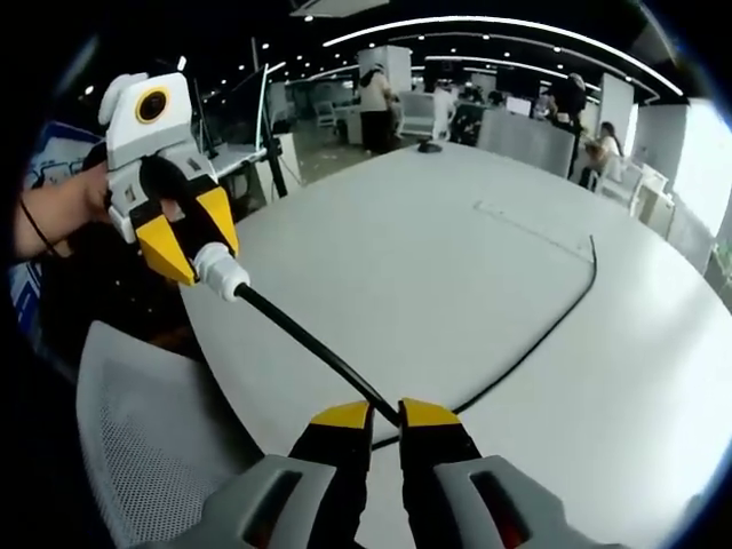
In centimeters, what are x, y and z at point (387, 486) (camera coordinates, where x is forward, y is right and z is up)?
(16.5, 0.9, -18.6)

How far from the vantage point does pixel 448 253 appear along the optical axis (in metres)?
0.390

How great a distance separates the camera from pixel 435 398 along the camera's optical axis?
22.7cm

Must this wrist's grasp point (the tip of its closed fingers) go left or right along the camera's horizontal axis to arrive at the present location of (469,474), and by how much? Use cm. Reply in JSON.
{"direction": "right", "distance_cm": 2.0}

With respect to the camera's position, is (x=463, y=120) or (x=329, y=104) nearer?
(x=463, y=120)

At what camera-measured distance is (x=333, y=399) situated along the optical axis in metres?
0.232

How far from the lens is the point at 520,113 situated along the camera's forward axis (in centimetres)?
232.2

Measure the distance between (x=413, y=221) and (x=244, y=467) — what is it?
0.487 m

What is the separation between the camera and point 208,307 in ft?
1.102

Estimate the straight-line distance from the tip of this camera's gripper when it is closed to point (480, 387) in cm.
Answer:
15.8

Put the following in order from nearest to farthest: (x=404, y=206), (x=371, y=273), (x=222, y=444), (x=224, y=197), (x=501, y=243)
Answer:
(x=224, y=197)
(x=222, y=444)
(x=371, y=273)
(x=501, y=243)
(x=404, y=206)

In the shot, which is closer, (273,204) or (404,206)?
(404,206)

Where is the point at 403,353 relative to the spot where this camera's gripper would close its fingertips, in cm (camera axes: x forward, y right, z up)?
(14.3, 2.6, -1.8)

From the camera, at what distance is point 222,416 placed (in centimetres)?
22.7

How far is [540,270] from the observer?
0.349 meters

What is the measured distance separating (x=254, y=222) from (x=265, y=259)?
17.6 cm

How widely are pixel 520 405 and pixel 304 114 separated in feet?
18.168

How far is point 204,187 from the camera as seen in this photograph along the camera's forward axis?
119 millimetres

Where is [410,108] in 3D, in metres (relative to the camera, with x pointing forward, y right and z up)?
(2.219, 0.373, 2.016)

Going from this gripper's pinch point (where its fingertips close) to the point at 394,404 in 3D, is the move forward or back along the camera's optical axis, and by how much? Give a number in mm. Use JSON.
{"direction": "forward", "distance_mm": 101}

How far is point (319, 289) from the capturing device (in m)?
0.348

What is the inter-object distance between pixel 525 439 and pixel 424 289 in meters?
0.237

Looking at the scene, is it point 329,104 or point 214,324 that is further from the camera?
point 329,104

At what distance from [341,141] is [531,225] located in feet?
15.168

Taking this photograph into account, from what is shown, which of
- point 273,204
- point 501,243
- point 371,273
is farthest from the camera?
point 273,204

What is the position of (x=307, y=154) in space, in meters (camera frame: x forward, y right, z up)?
(3.702, -1.235, 2.276)

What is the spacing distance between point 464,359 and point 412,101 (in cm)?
288.1
